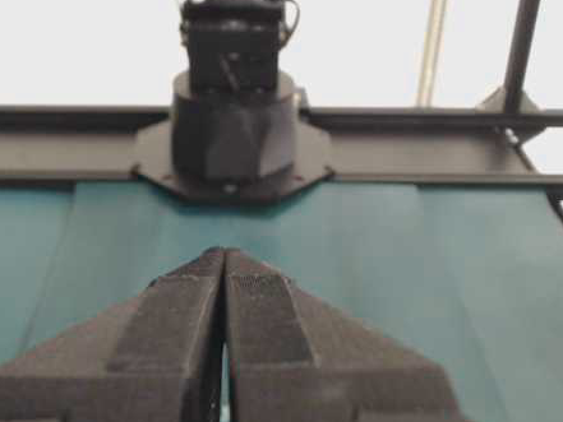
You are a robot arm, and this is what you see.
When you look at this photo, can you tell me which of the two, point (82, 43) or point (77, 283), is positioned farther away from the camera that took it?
Point (82, 43).

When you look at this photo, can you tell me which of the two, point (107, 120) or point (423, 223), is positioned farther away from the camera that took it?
Point (107, 120).

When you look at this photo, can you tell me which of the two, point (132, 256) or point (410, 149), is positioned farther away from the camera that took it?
Point (410, 149).

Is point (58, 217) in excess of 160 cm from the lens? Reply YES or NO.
NO.

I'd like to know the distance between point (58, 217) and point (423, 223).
Approx. 33.9 cm.

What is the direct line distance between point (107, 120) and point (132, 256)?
Approx. 30.0 cm.

